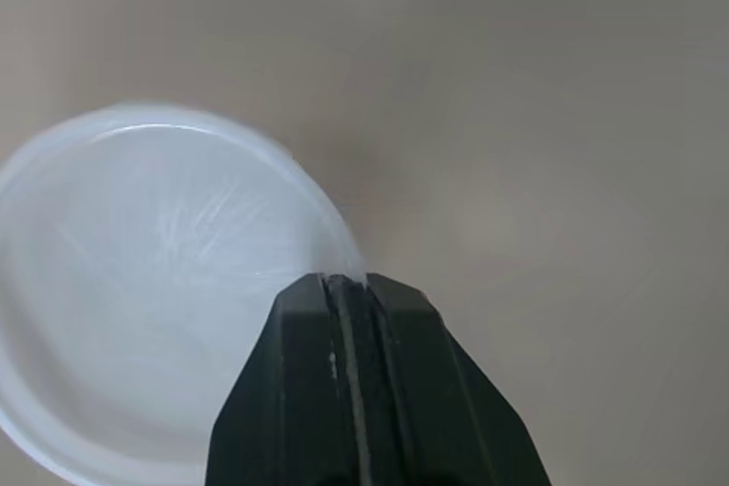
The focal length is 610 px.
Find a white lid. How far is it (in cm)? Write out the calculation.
Location: (130, 247)
Opposite edges: (20, 447), (249, 128)
Apparent span = sqrt((249 - 20)^2 + (447 - 128)^2) = 393 px
Physical span: about 6.7 cm
Distance = focal length * physical span / apparent span = 610 * 6.7 / 393 = 10.4 cm
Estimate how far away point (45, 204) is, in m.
0.106
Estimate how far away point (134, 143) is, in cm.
10.5
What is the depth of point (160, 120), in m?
0.102
